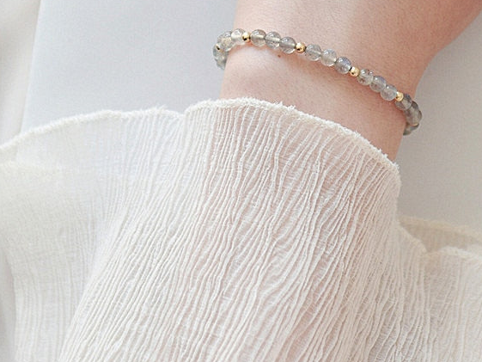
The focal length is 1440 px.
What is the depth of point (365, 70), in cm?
39.9
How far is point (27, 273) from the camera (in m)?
0.417
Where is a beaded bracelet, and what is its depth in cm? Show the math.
Position in the image: (324, 59)
Opposite edges: (226, 32), (417, 104)
Size in pixels = √((417 - 226)² + (104 - 32)²) = 204 px
Actual size ≈ 5.7 cm
Distance = focal length · actual size / size in pixels = 1440 · 5.7 / 204 = 40.2 cm
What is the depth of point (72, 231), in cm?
41.4
